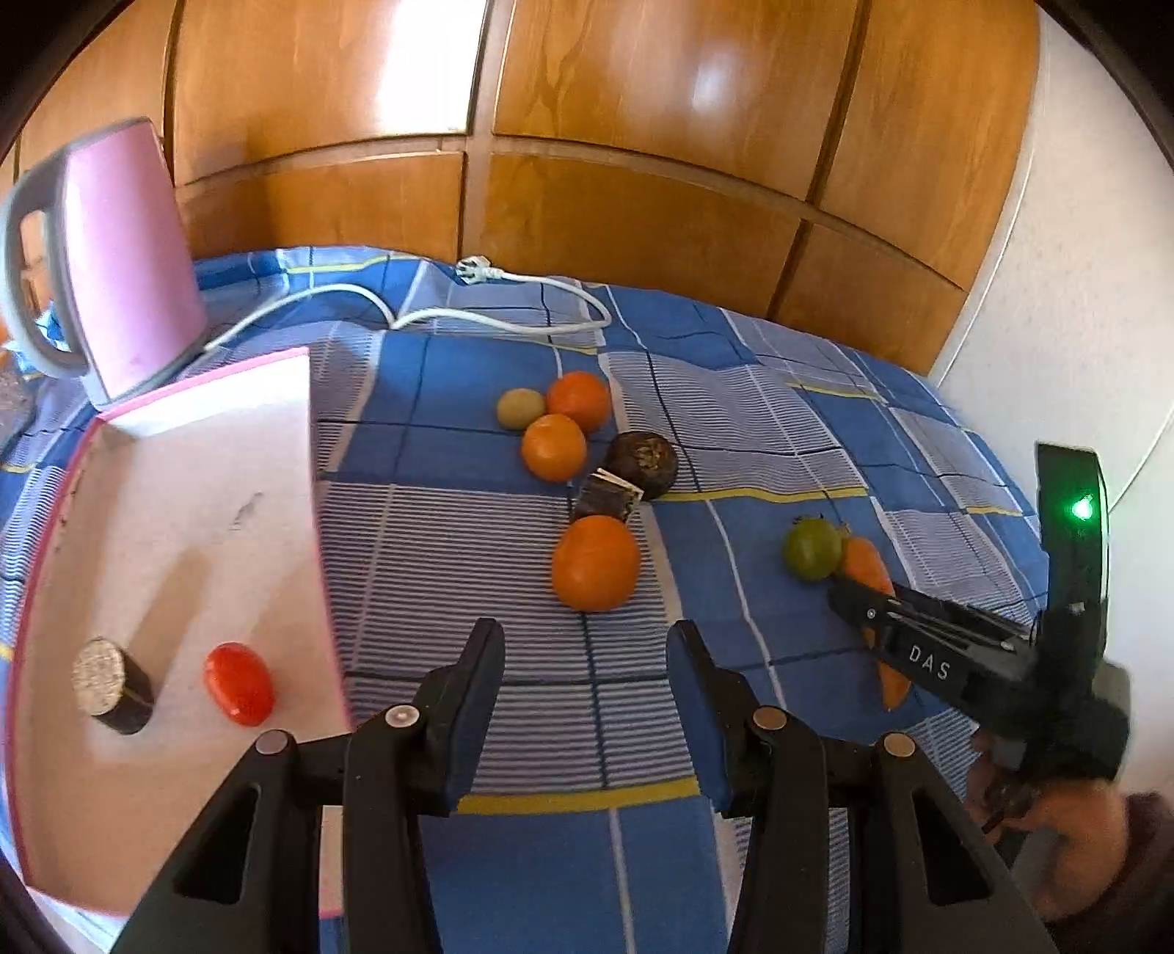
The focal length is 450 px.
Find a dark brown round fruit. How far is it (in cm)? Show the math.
Position in the image: (642, 459)
Edge pixels: (614, 438), (673, 483)
Size in the image = sqrt((673 - 614)^2 + (483 - 438)^2) = 74 px
Physical size ≈ 4.0 cm
Depth = focal length * physical size / size in the image = 450 * 4.0 / 74 = 24.3 cm
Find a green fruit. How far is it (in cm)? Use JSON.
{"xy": [813, 548], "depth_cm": 20.9}
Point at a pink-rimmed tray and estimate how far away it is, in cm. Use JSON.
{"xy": [202, 568], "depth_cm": 15.2}
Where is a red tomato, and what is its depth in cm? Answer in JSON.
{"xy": [238, 684], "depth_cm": 10.9}
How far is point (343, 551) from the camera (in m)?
0.181
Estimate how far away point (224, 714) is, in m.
0.115
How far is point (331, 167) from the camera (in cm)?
30.2
